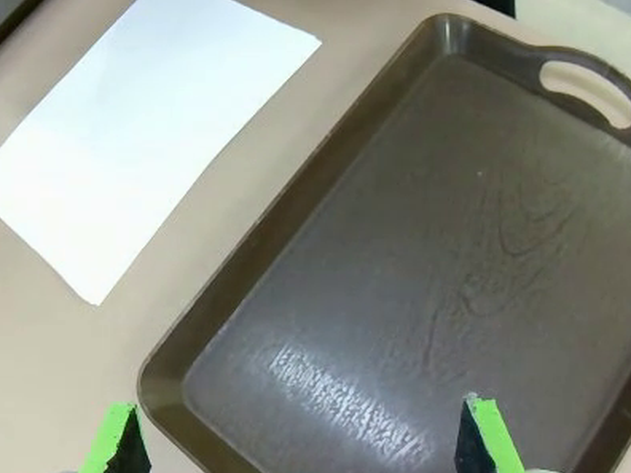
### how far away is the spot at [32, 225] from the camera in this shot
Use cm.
The depth is 46.5 cm.

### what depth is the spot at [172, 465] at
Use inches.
Roughly 14.4 in.

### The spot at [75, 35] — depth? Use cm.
Depth: 55.2 cm.

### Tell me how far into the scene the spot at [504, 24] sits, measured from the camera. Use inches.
Estimated at 18.2 in.

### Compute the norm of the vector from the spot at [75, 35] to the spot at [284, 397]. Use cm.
It's about 43.8 cm.

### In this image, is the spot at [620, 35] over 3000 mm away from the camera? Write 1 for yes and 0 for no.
0

